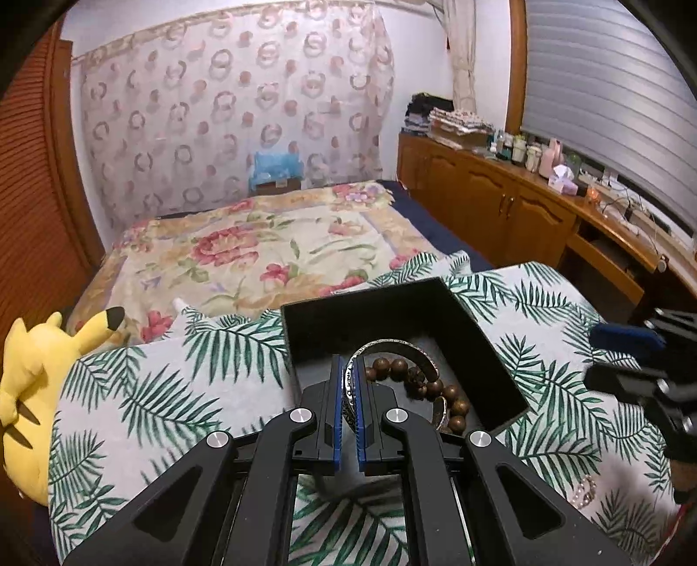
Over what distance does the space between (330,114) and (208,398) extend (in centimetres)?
196.5

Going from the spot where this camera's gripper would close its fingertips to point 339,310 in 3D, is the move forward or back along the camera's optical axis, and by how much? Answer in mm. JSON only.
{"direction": "forward", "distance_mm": 66}

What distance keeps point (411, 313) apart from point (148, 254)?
3.554 feet

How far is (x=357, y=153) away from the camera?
1817mm

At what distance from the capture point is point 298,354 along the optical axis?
0.206 metres

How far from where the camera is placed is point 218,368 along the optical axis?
0.206 m

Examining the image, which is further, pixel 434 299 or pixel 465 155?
pixel 465 155

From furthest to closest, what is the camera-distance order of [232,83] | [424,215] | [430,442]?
1. [232,83]
2. [424,215]
3. [430,442]

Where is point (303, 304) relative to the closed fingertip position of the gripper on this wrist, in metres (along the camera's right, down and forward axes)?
(-0.031, -0.029, 0.055)

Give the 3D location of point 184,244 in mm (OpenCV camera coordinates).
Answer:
(-663, -212, 926)

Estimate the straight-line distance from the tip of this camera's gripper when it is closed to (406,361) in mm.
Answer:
83

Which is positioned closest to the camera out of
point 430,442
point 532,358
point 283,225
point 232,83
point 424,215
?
point 430,442

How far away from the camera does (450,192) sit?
1535 mm

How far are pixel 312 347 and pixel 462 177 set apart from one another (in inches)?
62.28

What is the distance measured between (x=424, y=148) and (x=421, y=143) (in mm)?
46

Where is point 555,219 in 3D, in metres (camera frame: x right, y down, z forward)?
(0.926, -0.346, 0.900)

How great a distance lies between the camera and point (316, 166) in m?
1.809

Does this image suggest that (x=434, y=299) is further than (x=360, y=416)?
Yes

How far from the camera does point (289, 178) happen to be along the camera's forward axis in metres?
1.687

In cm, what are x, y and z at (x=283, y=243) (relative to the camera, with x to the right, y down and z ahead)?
(-22.9, -18.8, 91.5)

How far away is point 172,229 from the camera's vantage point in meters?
1.002

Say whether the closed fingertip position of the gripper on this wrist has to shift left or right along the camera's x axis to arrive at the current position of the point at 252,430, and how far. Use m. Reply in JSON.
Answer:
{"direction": "left", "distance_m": 0.069}

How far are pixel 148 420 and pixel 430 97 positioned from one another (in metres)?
2.205

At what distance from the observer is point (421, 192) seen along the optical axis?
183.9 centimetres

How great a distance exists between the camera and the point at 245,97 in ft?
4.348

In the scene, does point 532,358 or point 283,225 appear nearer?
point 532,358

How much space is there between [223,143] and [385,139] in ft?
4.037
